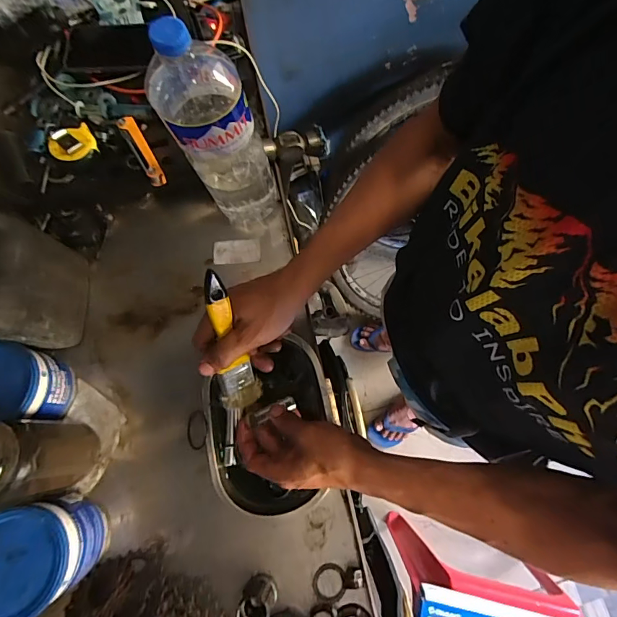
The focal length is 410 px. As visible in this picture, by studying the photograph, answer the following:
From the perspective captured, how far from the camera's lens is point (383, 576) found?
72.6 cm

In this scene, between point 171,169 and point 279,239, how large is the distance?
0.592ft

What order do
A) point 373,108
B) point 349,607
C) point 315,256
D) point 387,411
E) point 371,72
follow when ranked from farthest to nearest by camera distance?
point 387,411
point 373,108
point 371,72
point 349,607
point 315,256

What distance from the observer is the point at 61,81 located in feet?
2.007

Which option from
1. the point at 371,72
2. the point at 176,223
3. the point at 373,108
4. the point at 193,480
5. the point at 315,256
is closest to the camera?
the point at 315,256

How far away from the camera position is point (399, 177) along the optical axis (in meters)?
0.397

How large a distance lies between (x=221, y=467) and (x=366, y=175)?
0.390 meters

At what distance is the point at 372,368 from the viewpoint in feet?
4.516

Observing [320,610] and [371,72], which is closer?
[320,610]

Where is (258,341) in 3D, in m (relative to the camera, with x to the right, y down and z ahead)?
(-0.048, 0.030, 0.429)

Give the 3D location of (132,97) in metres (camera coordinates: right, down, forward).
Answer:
(-0.256, -0.315, 0.609)

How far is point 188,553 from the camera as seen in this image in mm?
539

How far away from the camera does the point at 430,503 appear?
39.6 cm

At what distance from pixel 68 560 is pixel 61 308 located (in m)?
0.271

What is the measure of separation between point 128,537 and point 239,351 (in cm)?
29.7

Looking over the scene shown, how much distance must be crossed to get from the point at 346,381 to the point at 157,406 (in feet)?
1.293

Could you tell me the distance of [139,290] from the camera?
2.024 ft

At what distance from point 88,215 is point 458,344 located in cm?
57.0

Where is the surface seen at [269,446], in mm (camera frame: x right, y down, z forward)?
(-41, 151, 488)

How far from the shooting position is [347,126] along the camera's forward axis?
114.9 cm

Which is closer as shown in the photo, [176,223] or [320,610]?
[320,610]

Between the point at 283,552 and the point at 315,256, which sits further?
the point at 283,552

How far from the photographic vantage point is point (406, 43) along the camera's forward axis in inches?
35.30
